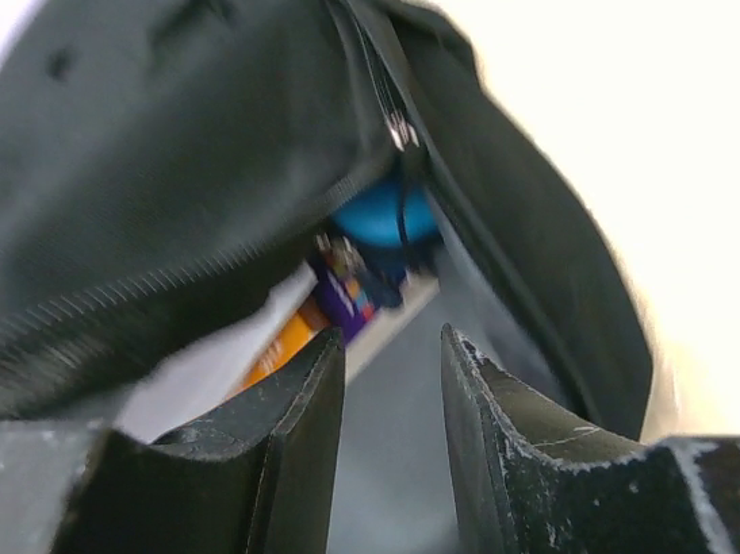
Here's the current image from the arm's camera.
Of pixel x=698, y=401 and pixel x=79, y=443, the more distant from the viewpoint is pixel x=698, y=401.
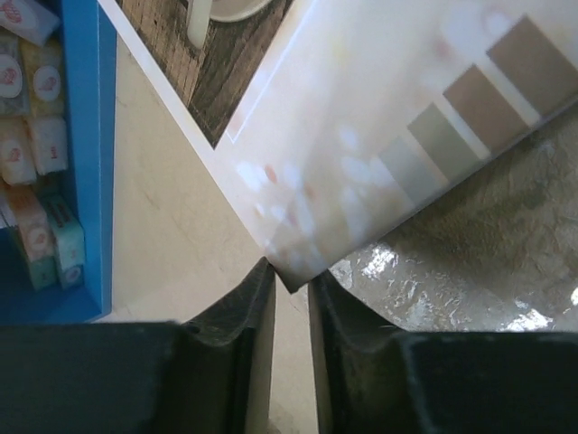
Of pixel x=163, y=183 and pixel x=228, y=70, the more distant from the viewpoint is pixel x=163, y=183.
